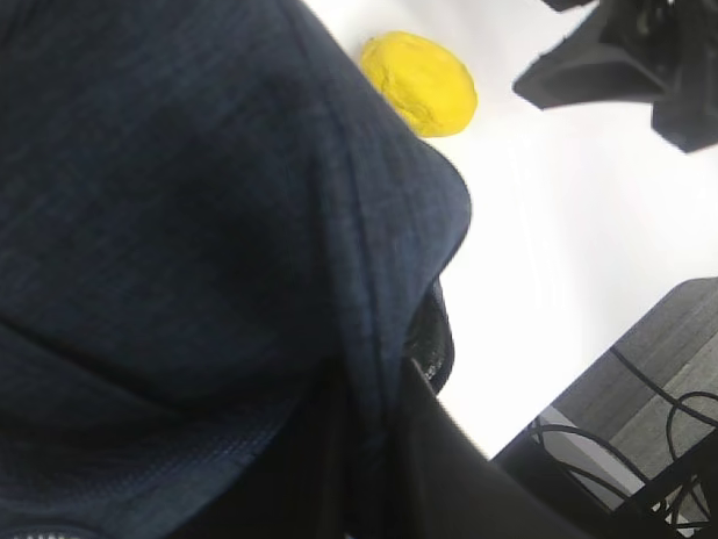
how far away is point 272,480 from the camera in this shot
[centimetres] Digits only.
7.7

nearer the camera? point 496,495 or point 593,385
point 496,495

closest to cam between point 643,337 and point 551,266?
point 551,266

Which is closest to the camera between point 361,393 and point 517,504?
point 517,504

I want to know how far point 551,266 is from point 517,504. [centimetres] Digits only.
32.1

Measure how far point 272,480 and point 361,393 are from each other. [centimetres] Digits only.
2.8

